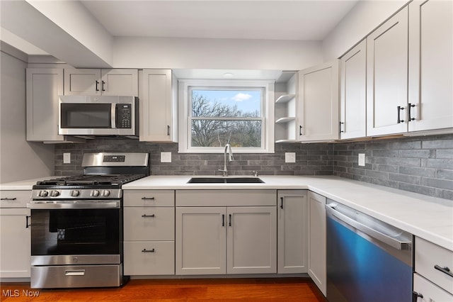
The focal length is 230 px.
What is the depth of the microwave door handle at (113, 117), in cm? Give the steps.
Edge pixels: (113, 102), (113, 128)
Real size ≈ 26.2 cm
Size in pixels = 128 - 102 = 26 px
Distance from the camera = focal length × real size / size in pixels = 230 × 26.2 / 26 = 231.8 cm
